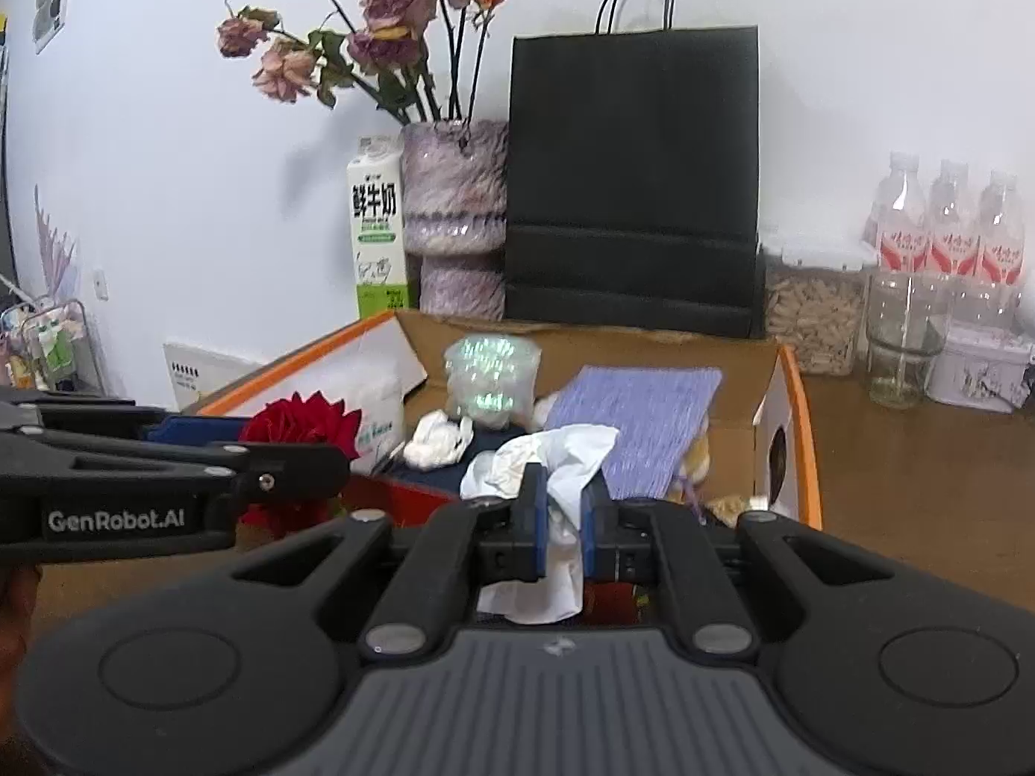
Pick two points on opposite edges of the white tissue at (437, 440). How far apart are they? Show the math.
Actual size ~ 3.1 cm
Endpoints: (416, 428), (462, 455)
Size in the image = sqrt((462 - 416)**2 + (455 - 428)**2) = 53 px
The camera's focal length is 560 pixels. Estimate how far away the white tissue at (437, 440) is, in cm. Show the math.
Distance = focal length * actual size / size in the image = 560 * 3.1 / 53 = 32.8 cm
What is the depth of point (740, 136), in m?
0.449
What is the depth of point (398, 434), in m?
0.328
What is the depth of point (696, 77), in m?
0.450
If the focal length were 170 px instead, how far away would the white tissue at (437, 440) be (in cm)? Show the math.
Distance = focal length * actual size / size in the image = 170 * 3.1 / 53 = 9.9 cm
